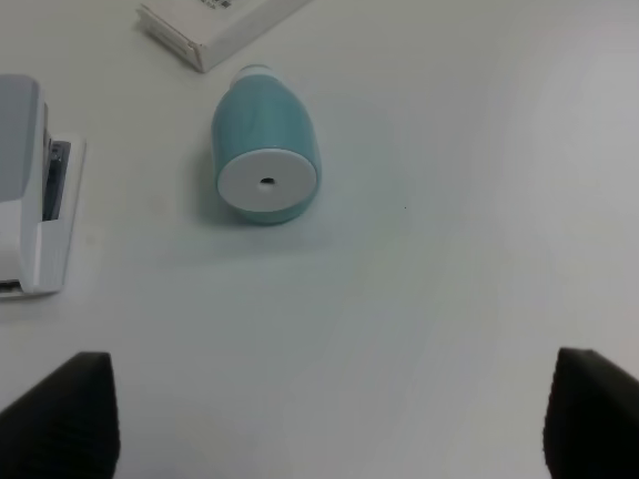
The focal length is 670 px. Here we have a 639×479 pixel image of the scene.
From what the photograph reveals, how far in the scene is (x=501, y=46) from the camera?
54.8 cm

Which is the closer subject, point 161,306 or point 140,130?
point 161,306

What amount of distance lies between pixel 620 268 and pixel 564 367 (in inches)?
13.78

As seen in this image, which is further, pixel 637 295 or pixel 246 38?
pixel 246 38

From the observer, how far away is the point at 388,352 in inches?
15.96

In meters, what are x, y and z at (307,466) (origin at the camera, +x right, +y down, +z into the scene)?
(-0.006, 0.123, 0.371)

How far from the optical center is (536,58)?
21.19 inches

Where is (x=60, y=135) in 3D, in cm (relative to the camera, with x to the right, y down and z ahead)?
(-18.5, -7.4, 48.7)

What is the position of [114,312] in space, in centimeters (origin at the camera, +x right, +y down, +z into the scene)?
(-12.9, 4.6, 42.7)

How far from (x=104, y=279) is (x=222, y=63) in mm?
209

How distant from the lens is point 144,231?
46.0 cm

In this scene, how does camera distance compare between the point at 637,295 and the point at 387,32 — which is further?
the point at 387,32

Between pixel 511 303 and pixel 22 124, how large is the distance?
0.32m

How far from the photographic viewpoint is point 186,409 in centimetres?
39.1

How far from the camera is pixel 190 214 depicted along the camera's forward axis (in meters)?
0.47

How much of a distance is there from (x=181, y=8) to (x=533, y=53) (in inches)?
11.17

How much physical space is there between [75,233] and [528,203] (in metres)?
0.31

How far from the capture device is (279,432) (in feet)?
1.25

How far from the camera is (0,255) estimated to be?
396mm

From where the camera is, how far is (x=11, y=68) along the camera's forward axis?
55.3cm

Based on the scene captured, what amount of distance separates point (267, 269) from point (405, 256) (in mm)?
90
